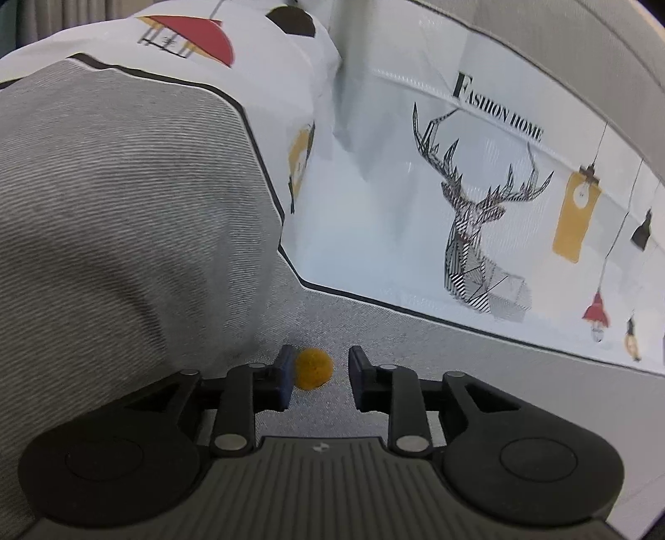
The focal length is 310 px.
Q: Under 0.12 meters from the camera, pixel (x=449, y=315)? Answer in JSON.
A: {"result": false}
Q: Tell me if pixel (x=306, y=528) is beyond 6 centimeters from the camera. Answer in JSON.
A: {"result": false}
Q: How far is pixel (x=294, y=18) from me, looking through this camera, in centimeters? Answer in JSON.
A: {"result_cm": 22.1}
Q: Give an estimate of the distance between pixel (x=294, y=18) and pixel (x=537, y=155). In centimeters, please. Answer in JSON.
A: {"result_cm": 30.2}
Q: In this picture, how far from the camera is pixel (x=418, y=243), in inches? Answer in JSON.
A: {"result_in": 11.6}
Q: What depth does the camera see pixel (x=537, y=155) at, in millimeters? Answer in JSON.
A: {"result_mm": 274}
